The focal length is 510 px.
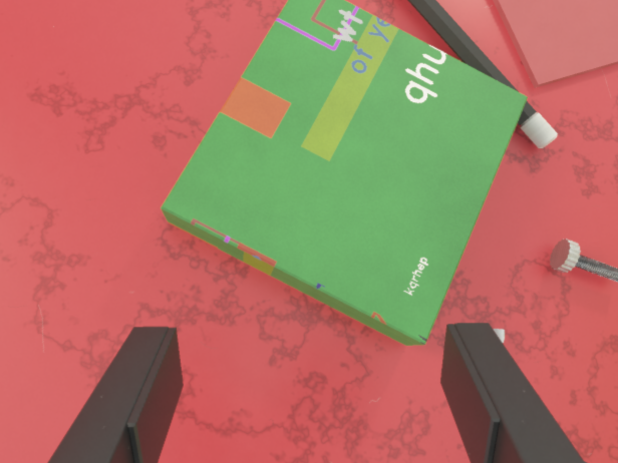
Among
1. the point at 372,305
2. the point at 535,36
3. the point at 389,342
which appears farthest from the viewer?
the point at 535,36

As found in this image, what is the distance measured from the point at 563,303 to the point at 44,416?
0.217 m

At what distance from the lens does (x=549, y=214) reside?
0.237m

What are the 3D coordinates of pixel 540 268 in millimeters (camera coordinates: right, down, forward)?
(104, 16, 230)

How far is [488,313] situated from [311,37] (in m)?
0.139

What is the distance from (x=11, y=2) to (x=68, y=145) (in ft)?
0.236

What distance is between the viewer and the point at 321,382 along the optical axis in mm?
206

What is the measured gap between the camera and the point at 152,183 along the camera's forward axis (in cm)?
21.5

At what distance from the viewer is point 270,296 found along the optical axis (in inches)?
8.30

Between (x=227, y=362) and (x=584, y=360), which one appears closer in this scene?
(x=227, y=362)

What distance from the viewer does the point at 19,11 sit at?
224 mm

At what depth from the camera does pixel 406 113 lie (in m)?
0.212

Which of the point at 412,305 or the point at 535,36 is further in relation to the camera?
the point at 535,36

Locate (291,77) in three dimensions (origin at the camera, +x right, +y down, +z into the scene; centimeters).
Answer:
(-0.7, -6.2, 20.8)

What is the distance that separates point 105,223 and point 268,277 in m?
0.069

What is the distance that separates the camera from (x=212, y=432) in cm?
19.6

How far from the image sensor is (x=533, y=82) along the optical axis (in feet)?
0.824
